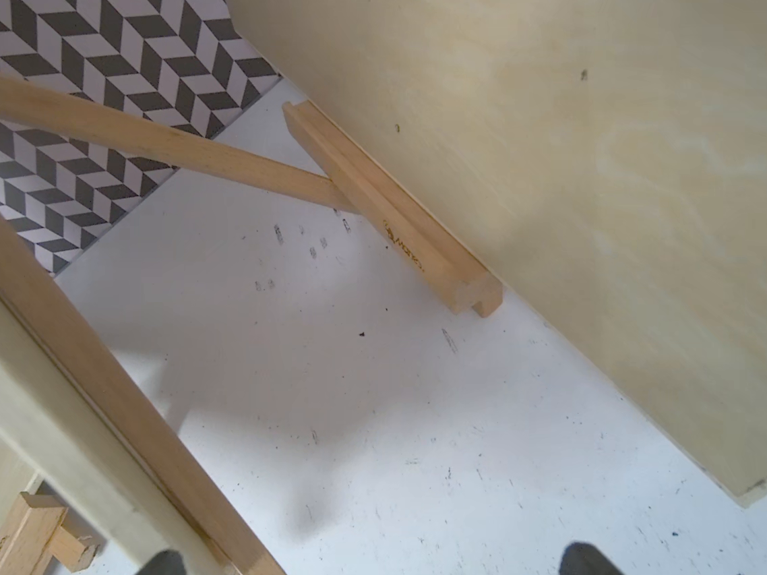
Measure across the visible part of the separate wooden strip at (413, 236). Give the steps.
Physical size: about 17.6 cm
Endpoints: (283, 110), (492, 312)
Size in pixels = sqrt((492 - 283)^2 + (312 - 110)^2) = 291 px
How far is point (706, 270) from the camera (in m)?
0.110
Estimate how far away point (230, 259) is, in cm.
36.1
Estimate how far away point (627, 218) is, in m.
0.123
